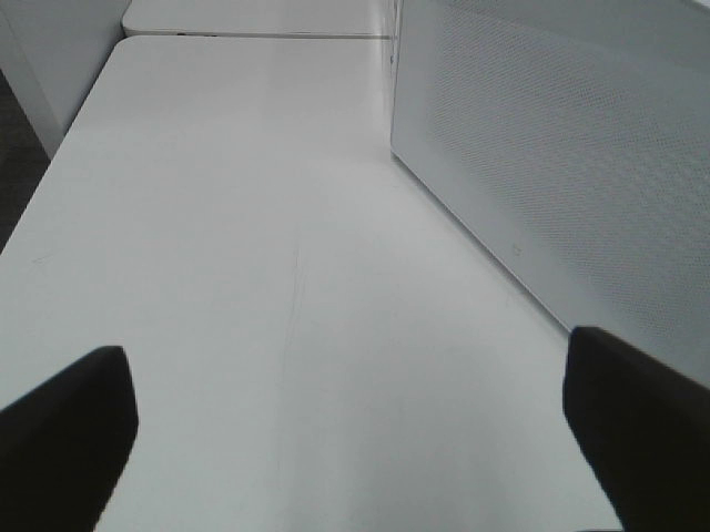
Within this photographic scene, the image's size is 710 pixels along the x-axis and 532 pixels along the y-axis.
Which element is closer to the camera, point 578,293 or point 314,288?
point 578,293

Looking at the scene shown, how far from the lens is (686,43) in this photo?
0.820ft

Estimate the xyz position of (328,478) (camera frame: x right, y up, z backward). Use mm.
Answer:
(-15, -149, -347)

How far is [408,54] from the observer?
0.450 m

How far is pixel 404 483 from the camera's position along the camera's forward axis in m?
0.345

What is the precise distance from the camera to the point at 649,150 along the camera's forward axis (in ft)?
0.945

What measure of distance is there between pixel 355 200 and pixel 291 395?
19.7cm

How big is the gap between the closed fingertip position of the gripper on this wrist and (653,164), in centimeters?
24.2

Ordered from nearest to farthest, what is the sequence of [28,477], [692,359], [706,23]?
[28,477] → [706,23] → [692,359]

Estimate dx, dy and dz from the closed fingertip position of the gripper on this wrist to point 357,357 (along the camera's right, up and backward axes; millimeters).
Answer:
(4, -53, -282)

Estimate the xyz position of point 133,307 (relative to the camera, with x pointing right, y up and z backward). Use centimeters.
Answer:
(-17.2, -5.2, -43.2)

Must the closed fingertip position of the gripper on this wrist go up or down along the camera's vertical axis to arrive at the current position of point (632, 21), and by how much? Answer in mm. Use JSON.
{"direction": "up", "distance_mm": 139}

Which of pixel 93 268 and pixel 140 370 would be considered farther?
pixel 93 268

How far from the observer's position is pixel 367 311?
428mm

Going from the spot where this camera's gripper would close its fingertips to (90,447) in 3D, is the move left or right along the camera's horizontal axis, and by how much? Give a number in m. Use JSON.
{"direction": "left", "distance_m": 0.048}

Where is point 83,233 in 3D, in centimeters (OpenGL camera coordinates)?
(-23.5, 0.7, -48.2)

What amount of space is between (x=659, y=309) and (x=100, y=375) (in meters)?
0.316

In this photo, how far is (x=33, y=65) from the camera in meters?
0.517

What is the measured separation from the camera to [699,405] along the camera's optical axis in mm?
85

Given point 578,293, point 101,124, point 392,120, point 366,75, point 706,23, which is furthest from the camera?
point 366,75

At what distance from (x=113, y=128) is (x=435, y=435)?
0.446m

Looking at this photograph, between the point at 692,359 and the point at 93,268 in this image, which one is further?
the point at 93,268

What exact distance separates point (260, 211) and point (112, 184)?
0.147 m

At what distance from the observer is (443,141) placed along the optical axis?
45.6 centimetres

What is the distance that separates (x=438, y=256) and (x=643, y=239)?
0.579 feet

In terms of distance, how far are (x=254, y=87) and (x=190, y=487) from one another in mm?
433

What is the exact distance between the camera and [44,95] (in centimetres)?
53.8
